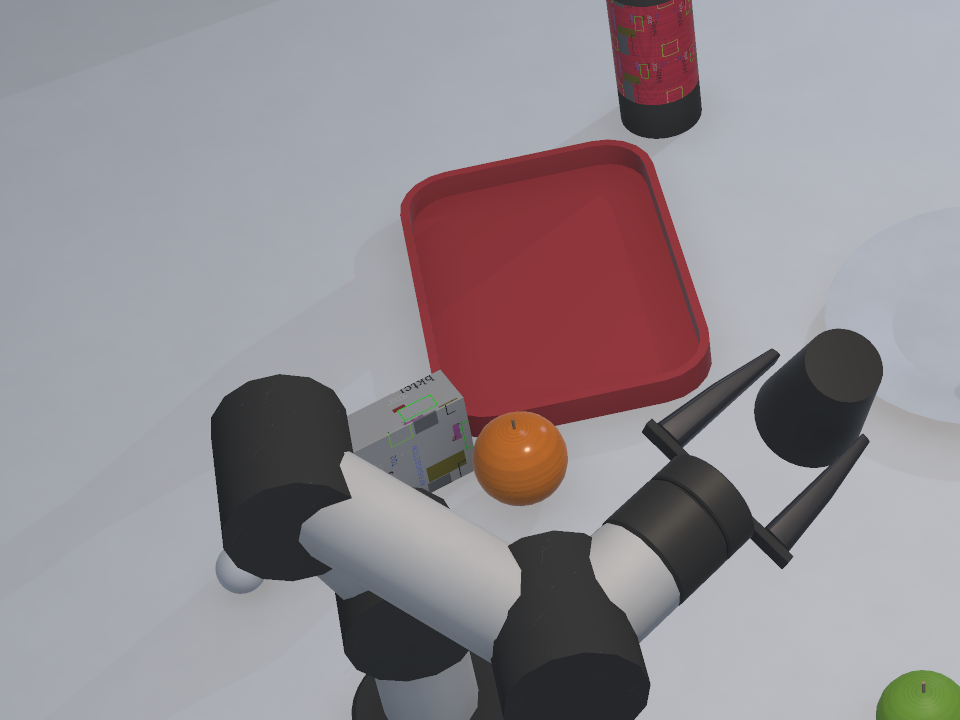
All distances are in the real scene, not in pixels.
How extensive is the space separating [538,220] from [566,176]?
0.206 feet

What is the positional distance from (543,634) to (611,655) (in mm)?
42

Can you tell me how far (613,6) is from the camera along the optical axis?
2011 millimetres

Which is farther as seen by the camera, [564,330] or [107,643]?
[564,330]

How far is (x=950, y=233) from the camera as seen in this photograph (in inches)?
76.05

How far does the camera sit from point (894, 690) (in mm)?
1557

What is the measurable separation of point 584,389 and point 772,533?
0.467 metres

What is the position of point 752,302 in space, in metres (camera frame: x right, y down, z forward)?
(0.231, -0.049, 1.926)

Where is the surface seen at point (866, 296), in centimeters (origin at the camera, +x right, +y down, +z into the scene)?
(32.3, -5.3, 189.5)

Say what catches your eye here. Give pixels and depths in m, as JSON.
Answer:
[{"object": "tray", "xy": [555, 285], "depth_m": 1.971}]

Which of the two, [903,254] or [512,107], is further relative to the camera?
[512,107]

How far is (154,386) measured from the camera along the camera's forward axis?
6.420 ft

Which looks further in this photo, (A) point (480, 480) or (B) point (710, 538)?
(A) point (480, 480)

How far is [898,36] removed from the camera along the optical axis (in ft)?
7.064

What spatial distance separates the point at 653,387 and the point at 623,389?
0.082 feet

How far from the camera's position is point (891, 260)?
6.298 feet

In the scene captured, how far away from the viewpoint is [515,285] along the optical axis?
1978mm

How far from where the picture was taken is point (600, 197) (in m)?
2.045
